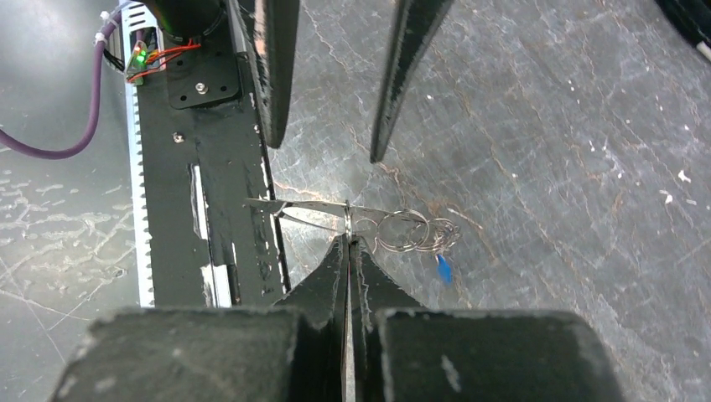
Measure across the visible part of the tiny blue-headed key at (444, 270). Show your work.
True size ≈ 2.3 cm
Edge pixels: (442, 255), (446, 283)
Size in pixels = √((446 − 442)² + (283 − 255)²) = 28 px
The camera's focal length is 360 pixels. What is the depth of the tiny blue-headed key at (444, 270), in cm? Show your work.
Depth = focal length × true size / size in pixels = 360 × 2.3 / 28 = 29.6 cm
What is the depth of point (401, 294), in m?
0.087
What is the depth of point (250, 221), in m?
0.324
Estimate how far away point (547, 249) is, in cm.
30.1
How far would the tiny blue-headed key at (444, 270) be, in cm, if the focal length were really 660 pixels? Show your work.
Depth = focal length × true size / size in pixels = 660 × 2.3 / 28 = 54.2 cm
